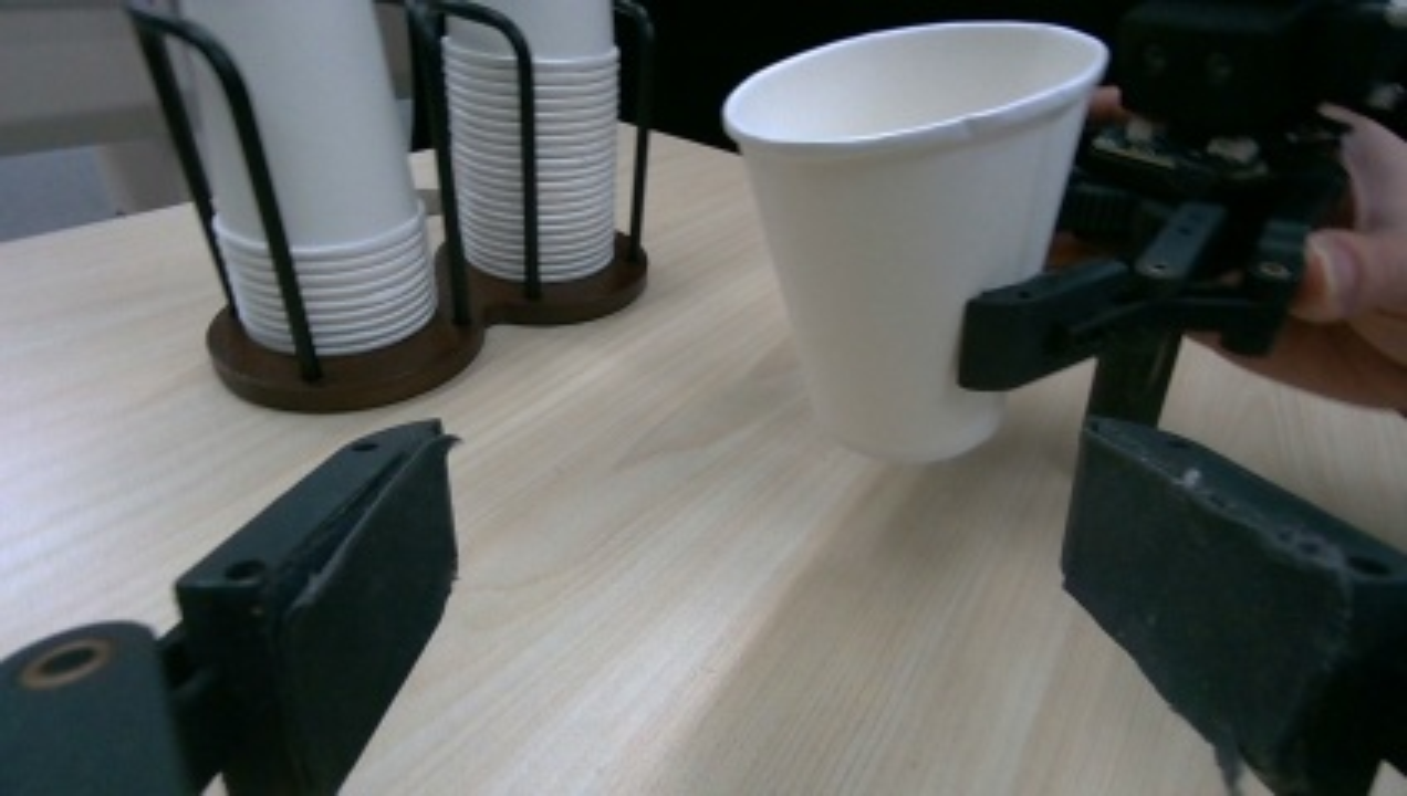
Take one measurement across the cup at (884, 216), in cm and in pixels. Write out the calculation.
True size ≈ 6.8 cm
Edges: (751, 177), (1041, 263)
Size in the image = √((1041 - 751)² + (263 - 177)²) = 302 px
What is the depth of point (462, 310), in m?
0.301
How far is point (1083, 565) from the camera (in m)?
0.087
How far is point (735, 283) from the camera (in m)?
0.390
